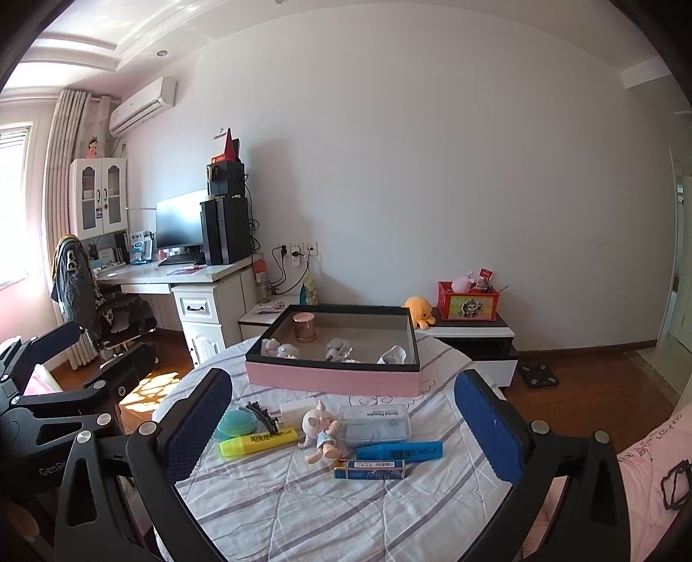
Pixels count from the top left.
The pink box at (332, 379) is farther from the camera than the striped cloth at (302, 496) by 17.5 cm.
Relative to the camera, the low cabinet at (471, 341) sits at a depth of 125.9 cm.
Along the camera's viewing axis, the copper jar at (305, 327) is 55.8 cm out.
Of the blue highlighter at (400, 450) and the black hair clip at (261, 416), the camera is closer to the blue highlighter.
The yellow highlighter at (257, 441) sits 29.1 cm from the camera.
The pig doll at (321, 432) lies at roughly 29.1 cm from the camera.
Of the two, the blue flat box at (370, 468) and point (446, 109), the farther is point (446, 109).
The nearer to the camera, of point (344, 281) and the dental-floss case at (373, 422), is the dental-floss case at (373, 422).
